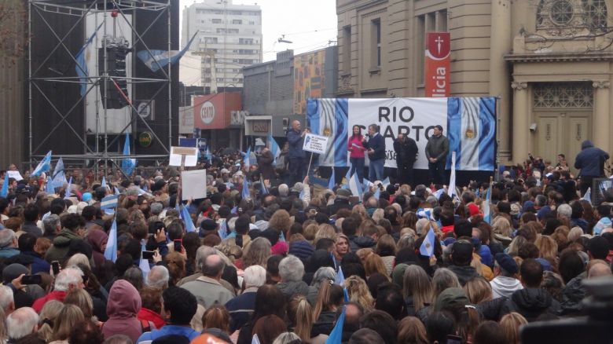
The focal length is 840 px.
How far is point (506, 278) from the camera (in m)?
6.898
